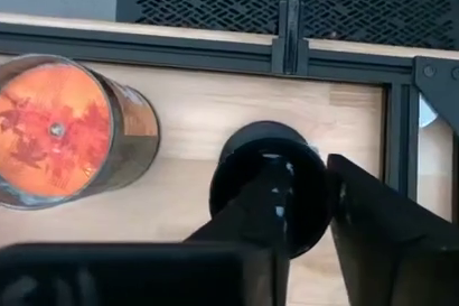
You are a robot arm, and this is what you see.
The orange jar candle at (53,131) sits 12.9 centimeters from the gripper's fingertips.
